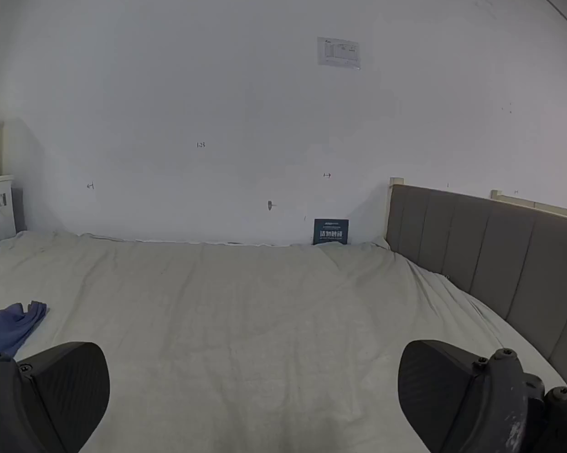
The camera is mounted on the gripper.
<question>Next: the spot at pixel x=238, y=191 or the spot at pixel x=90, y=257, which is closer to the camera?</question>
<answer>The spot at pixel x=90, y=257</answer>
<question>Tell me if the spot at pixel x=152, y=171 is nearer to the camera than 260 centimetres.</question>
<answer>Yes</answer>
<question>Now find how far the spot at pixel x=290, y=38 is from the spot at pixel x=152, y=171.</question>
<answer>96.1 centimetres</answer>
<question>Depth reading at the spot at pixel x=113, y=127?</question>
<answer>106.6 centimetres</answer>
